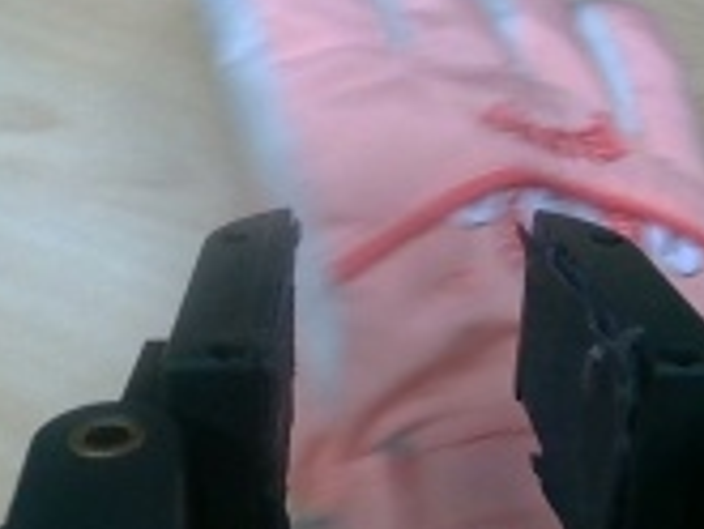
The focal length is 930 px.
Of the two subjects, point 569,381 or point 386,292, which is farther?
point 386,292

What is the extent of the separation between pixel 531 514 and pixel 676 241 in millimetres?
68

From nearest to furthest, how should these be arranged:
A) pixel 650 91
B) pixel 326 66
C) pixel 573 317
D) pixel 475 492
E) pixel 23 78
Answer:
pixel 573 317
pixel 475 492
pixel 326 66
pixel 650 91
pixel 23 78

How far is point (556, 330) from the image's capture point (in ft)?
0.303

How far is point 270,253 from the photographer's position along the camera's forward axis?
0.313 ft

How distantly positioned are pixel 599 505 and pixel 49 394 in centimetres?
13.0

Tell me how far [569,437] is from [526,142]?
0.085 metres

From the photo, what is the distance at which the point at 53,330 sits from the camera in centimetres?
18.9

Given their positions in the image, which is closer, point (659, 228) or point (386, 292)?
point (386, 292)

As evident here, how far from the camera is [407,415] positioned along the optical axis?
14.5 cm

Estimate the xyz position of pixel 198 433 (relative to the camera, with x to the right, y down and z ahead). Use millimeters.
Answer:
(-13, 14, 75)

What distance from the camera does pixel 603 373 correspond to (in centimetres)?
8.1

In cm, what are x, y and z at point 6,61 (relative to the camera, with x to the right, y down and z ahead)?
(-8.4, -4.9, 22.1)

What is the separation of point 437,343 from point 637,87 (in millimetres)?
82

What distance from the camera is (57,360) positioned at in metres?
0.186

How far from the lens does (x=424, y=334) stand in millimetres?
148

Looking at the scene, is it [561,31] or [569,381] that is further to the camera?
[561,31]

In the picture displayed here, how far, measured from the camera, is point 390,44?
16.7 centimetres

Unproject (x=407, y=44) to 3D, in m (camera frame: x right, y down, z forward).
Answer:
(0.010, -0.040, 0.169)

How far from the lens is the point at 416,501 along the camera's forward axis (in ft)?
0.448

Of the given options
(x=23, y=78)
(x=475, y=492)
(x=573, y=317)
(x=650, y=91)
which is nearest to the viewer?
(x=573, y=317)

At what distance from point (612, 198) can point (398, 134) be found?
4.3 cm

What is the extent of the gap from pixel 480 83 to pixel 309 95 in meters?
0.033
